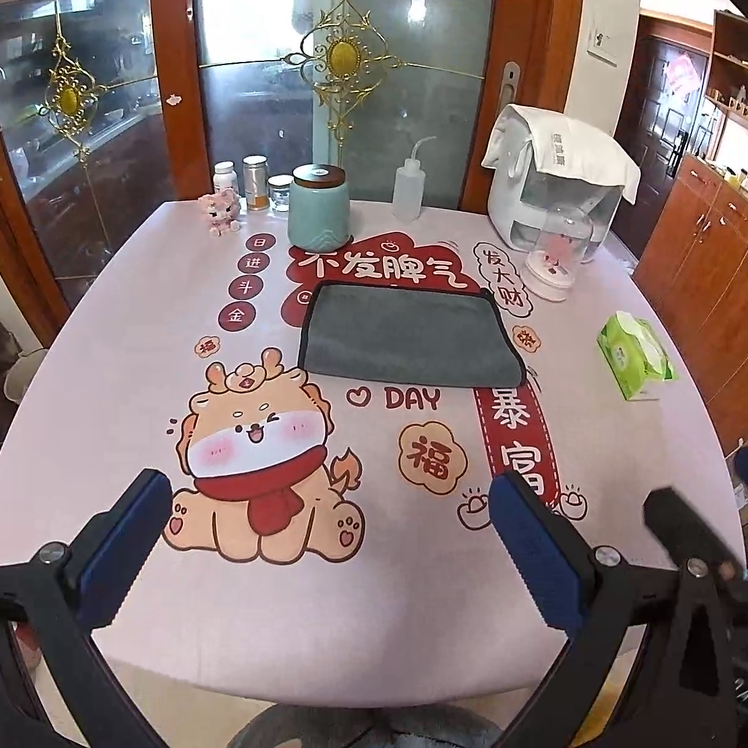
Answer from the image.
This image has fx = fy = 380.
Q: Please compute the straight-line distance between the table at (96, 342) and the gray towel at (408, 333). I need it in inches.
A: 18.4 in
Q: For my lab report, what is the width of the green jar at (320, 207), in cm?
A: 10.1 cm
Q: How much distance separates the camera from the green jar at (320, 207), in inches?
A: 22.8 in
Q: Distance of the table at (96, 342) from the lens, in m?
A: 0.505 m
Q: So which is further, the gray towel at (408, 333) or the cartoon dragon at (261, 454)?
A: the gray towel
